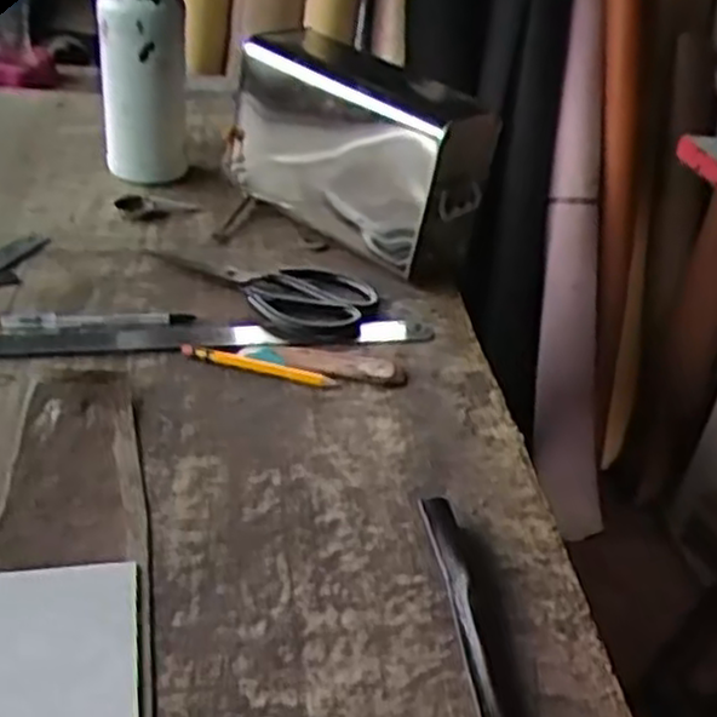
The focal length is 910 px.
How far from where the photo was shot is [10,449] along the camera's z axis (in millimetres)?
601

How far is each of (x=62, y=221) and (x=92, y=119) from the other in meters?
0.25

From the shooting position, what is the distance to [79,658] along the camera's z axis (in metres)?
0.46

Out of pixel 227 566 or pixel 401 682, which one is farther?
pixel 227 566

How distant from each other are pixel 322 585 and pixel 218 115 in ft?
2.66

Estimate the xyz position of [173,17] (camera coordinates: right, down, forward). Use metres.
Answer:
(-0.191, -0.353, 0.941)

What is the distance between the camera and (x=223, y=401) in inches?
26.53

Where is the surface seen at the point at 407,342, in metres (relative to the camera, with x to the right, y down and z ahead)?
(0.041, -0.014, 0.765)

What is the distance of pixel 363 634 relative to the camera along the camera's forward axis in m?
0.51

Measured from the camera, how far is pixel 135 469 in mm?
591

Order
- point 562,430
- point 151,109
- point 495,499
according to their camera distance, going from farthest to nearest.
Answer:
1. point 562,430
2. point 151,109
3. point 495,499

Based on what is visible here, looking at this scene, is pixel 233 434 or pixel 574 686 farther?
pixel 233 434

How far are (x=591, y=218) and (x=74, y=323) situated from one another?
4.027 feet

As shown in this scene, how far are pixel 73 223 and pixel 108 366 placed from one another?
0.29 m

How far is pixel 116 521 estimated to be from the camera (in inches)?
21.95

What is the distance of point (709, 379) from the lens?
201.1cm

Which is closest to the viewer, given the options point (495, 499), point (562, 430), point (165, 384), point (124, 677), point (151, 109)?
point (124, 677)

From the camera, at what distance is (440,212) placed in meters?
0.81

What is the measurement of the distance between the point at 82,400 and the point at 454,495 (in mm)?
267

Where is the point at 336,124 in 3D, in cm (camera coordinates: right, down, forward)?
(-2.6, -27.0, 104.6)

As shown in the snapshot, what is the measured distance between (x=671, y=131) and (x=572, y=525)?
2.720ft

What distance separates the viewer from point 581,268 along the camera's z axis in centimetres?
178.8

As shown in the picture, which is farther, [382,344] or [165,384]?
[382,344]
